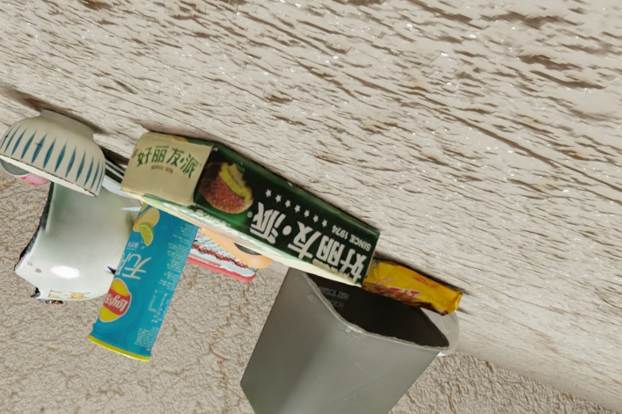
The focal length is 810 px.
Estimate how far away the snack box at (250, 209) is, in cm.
76.2
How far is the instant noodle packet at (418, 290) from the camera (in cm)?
104.6
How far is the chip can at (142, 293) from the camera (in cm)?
87.4
